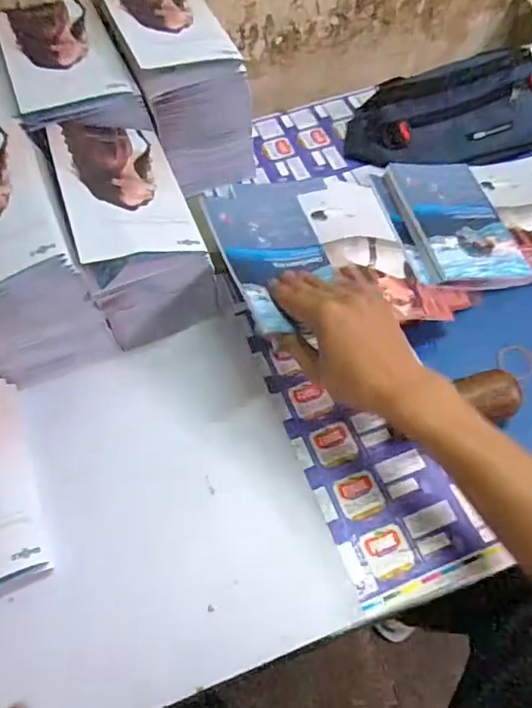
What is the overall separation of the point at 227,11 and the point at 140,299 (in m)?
0.430

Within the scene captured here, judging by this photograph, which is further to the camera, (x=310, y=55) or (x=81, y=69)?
(x=310, y=55)

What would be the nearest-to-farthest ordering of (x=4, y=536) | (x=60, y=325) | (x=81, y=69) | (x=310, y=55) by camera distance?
1. (x=4, y=536)
2. (x=60, y=325)
3. (x=81, y=69)
4. (x=310, y=55)

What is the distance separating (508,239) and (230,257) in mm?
301

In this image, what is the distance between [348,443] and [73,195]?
0.315 meters

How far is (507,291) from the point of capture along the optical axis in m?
0.543

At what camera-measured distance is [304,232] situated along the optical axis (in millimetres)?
518

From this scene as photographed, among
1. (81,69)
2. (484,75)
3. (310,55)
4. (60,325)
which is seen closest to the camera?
(60,325)

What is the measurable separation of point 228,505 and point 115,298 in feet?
0.659

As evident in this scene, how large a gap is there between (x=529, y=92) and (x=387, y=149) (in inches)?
7.02

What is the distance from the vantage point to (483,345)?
50.9 cm

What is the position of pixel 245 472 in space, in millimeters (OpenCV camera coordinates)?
(-17, 103, 460)

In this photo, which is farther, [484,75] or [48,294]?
[484,75]

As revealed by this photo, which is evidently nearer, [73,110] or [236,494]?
[236,494]

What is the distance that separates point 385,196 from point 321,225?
12.1 centimetres

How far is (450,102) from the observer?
0.624 m

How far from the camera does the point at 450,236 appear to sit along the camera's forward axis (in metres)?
0.547

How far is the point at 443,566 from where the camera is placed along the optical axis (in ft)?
1.354

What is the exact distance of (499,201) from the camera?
24.09 inches

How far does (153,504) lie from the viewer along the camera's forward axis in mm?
449

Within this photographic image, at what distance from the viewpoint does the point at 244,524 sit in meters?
0.438

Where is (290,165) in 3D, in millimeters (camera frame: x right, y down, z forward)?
(30, -233, 662)

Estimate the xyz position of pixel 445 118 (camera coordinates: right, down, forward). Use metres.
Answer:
(0.211, -0.277, 0.628)
